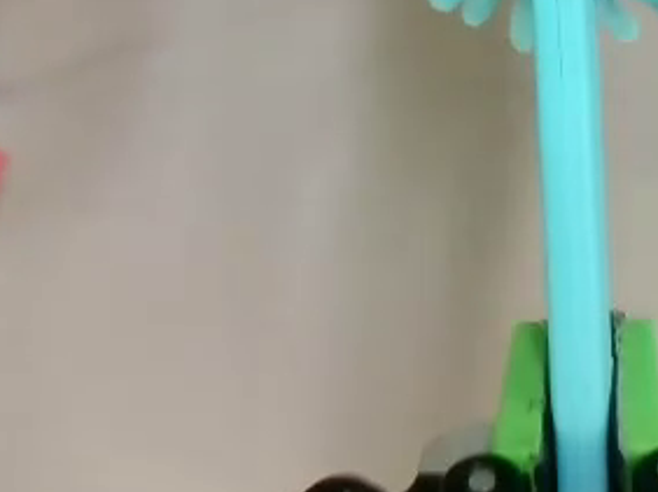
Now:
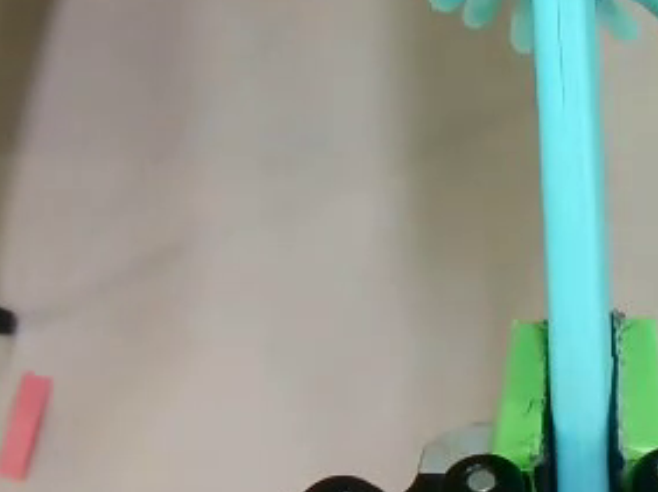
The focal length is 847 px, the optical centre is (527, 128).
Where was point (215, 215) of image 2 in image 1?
[179, 19]
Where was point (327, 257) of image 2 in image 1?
[274, 72]
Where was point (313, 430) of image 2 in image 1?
[235, 229]
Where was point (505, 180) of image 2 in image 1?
[451, 27]
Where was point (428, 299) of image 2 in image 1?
[359, 126]
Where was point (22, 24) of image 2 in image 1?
out of view
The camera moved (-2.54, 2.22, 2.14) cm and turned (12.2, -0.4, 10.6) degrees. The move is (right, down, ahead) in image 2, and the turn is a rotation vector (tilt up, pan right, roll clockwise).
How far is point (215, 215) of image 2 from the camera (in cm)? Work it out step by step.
Match in image 1: (179, 19)
Lens distortion: too large to triangulate
Estimated depth: about 37.7 cm
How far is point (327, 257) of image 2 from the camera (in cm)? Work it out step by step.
Match in image 1: (274, 72)
Lens distortion: too large to triangulate
Estimated depth: about 37.7 cm
